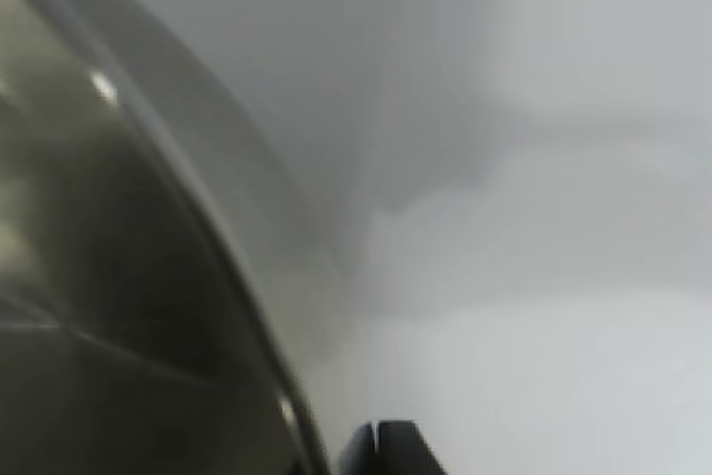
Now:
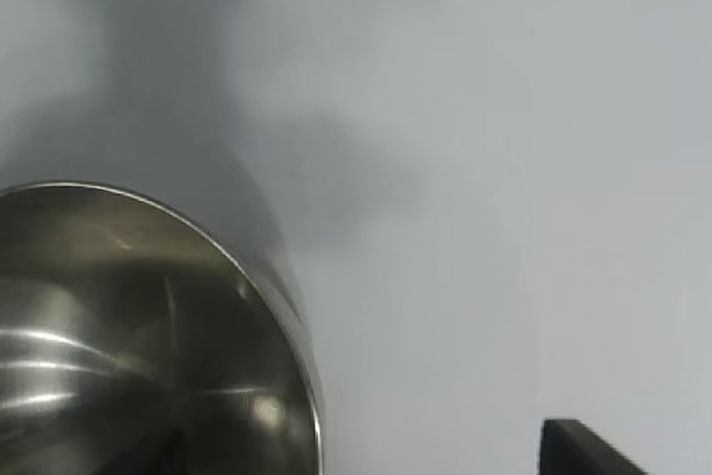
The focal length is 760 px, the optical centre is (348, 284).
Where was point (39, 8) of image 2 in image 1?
out of view
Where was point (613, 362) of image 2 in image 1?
out of view
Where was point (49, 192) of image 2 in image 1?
out of view
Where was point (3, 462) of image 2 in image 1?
out of view
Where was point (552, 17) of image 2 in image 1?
out of view
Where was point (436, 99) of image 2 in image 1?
out of view
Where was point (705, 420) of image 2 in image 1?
out of view
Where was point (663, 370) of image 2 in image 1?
out of view
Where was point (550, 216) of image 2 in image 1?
out of view
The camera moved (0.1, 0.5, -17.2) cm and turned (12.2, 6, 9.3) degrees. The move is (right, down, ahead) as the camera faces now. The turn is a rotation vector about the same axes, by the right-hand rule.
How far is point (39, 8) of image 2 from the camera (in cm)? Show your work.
Match in image 1: out of view, so can't triangulate
Depth by eye ≈ 40.0 cm
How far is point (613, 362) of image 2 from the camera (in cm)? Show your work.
Match in image 1: out of view, so can't triangulate
Depth by eye ≈ 34.5 cm
